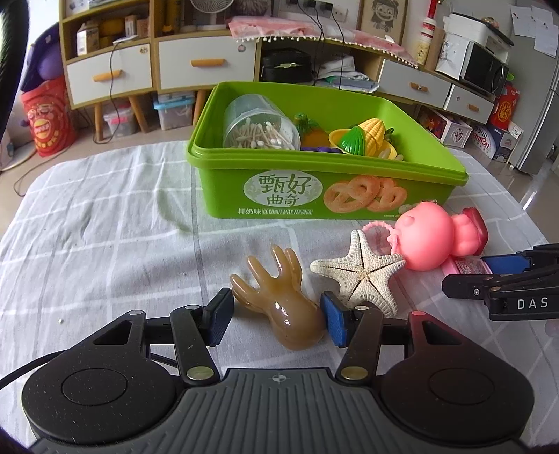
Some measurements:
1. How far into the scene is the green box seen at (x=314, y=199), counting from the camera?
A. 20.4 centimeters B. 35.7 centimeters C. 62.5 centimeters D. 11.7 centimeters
A.
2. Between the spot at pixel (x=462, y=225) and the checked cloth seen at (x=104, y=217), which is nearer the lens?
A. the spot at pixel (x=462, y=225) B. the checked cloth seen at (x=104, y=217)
A.
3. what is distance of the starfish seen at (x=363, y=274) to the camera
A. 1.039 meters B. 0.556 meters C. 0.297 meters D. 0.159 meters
D.
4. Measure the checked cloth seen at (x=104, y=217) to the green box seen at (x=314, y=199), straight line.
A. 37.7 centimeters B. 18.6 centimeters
B.
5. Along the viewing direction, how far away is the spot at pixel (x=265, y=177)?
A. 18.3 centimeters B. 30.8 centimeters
A.
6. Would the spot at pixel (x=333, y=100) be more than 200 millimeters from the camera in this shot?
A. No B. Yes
B.
